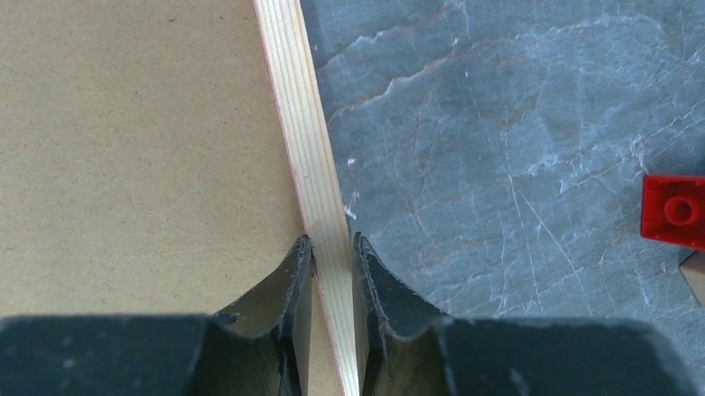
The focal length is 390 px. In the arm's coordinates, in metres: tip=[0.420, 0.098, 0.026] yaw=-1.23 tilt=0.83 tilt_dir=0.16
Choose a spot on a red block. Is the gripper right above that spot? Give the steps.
Red block: pixel (681, 221)
Where the gripper would land: (329, 241)
Offset right in the image ≈ 0.162 m
Offset up in the image ≈ 0.004 m
Image right, in the arm's axes = (cos(yaw), sin(yaw)) = (cos(-1.23), sin(-1.23)) = (0.334, -0.942)
Image up, in the arm's axes = (-sin(yaw), cos(yaw)) = (0.942, 0.334)
Move = offset right × image right + offset up × image up = 0.162 × (0.334, -0.942) + 0.004 × (0.942, 0.334) = (0.058, -0.151) m
Goal = tip + move = (0.420, 0.098) + (0.058, -0.151) = (0.478, -0.053) m
Length of the move = √(0.058² + (-0.151)²) = 0.162 m
Lined up (within 0.02 m)? 0.162 ≥ 0.02, so no
